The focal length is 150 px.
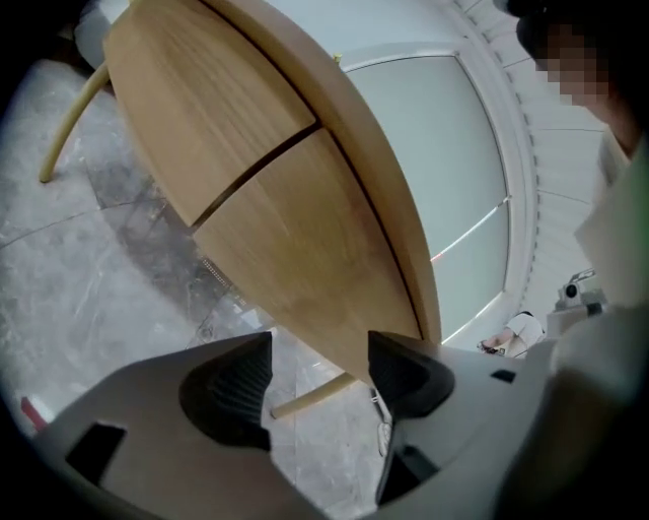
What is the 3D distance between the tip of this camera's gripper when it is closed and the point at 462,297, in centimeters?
239.8

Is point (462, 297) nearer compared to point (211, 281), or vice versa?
point (211, 281)

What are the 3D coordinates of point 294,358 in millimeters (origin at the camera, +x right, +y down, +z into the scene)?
(-126, 422, 581)

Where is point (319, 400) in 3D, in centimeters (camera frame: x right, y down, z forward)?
(-1.1, 36.5, 31.1)

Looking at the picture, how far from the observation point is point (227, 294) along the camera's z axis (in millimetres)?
451

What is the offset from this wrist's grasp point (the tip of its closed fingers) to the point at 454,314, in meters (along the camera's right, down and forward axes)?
(1.822, 0.720, 1.580)

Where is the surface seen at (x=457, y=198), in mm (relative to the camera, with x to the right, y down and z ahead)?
(1245, -565, 1101)

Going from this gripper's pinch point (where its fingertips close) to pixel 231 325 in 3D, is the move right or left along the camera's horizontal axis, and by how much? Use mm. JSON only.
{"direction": "left", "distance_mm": 287}

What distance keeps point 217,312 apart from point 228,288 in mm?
102

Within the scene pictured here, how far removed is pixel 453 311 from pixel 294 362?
2.204m

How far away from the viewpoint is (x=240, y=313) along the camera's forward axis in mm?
463

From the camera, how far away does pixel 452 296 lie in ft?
5.066

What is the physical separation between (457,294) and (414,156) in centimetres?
169.0

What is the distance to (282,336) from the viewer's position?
1.962ft

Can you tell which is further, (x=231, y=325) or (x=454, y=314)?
(x=454, y=314)

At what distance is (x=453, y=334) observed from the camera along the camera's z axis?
1.901 metres

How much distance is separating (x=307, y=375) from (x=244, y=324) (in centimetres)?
37.2

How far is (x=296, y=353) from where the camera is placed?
60.5cm

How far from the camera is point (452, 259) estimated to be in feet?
4.402

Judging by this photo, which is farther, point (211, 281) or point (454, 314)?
point (454, 314)

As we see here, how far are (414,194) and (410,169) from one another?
7.92 inches

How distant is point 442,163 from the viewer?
97.3 cm

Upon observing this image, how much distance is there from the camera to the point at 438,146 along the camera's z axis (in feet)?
3.017

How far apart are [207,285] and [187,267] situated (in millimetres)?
80
